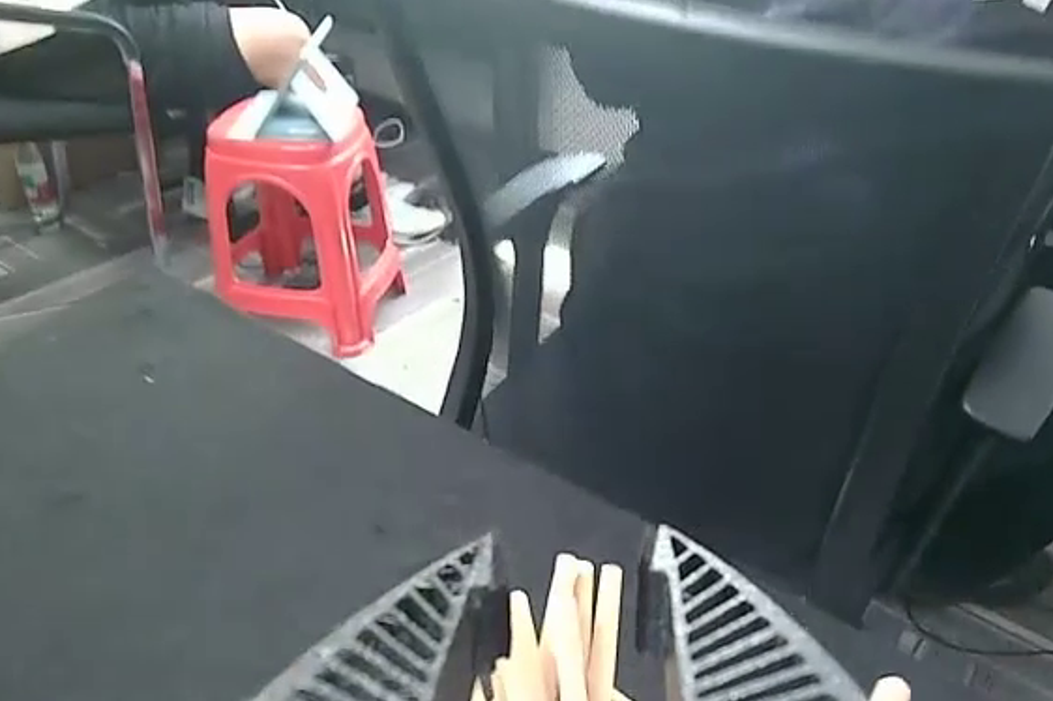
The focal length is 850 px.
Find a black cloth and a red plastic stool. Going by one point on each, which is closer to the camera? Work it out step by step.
Black cloth: at (203, 493), depth ~ 43.8 cm
Red plastic stool: at (308, 175), depth ~ 118.6 cm
Compare the depths: 43.8 < 118.6
Closer: black cloth
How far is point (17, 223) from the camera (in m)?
1.639
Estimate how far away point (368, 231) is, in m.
1.395
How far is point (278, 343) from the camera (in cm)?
53.4
